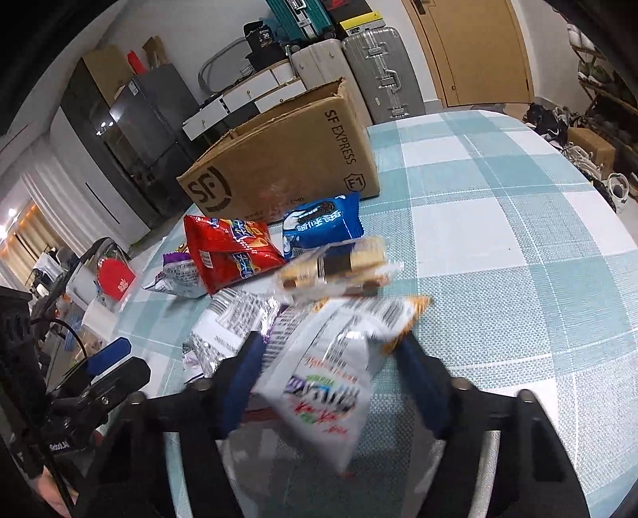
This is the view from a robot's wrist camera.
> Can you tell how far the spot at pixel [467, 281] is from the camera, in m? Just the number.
0.151
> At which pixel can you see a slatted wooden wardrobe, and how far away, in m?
Not in view.
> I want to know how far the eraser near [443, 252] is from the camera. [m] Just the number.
Not in view.
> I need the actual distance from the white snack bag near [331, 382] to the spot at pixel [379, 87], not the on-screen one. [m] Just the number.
1.709
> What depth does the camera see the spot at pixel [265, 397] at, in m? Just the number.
0.100
